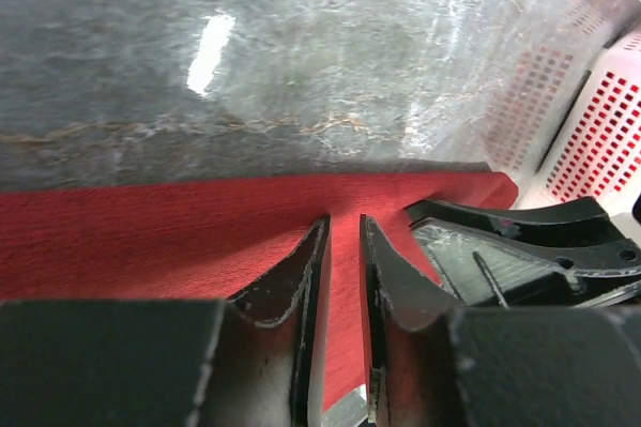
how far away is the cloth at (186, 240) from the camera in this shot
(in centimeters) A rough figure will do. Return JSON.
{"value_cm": 11}

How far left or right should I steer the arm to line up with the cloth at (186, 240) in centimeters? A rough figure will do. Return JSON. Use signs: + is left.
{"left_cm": 4}

